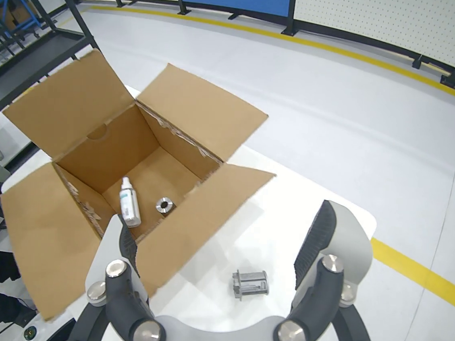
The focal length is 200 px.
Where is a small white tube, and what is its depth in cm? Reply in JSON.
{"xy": [129, 207], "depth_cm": 46.3}
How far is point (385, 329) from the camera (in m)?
0.80
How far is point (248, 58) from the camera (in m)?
1.79
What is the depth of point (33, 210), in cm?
33.8
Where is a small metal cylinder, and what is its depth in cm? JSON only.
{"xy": [246, 284], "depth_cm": 37.3}
